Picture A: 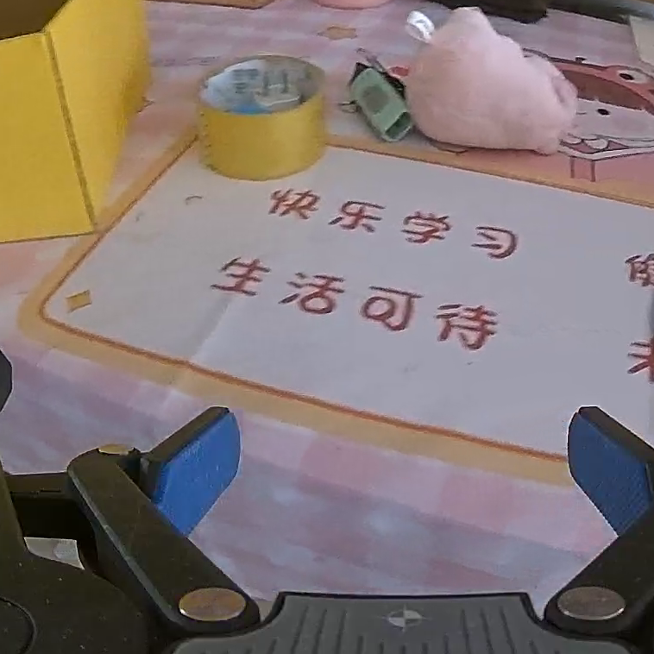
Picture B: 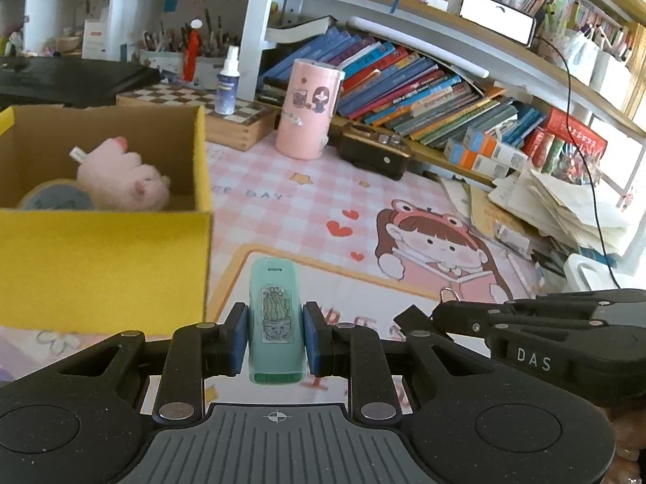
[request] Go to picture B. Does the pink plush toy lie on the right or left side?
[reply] left
